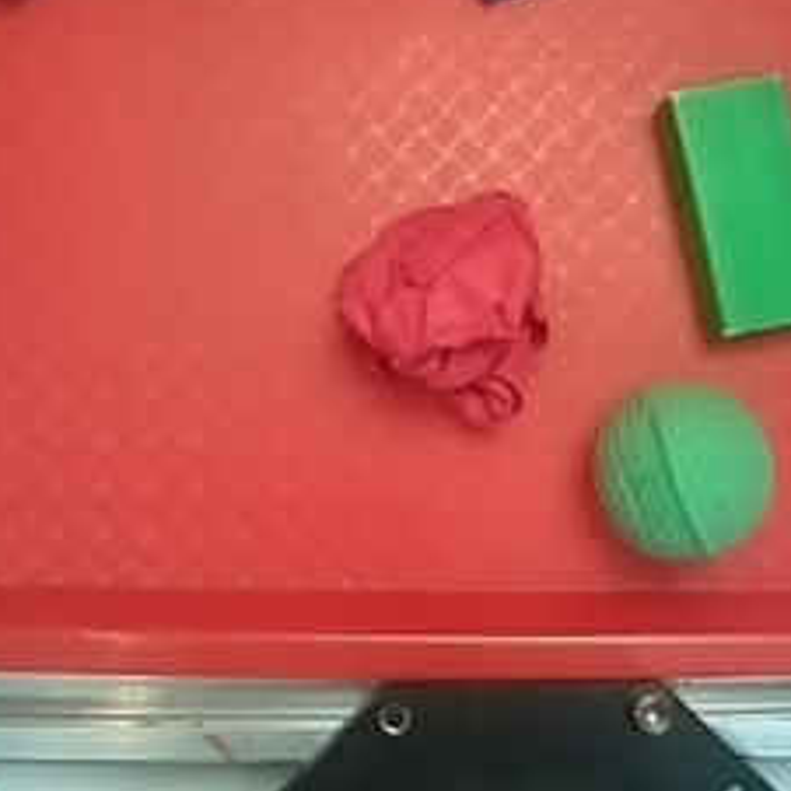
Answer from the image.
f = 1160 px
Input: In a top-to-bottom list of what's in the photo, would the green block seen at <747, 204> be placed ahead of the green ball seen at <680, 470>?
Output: yes
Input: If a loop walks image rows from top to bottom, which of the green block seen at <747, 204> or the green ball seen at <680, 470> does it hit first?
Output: the green block
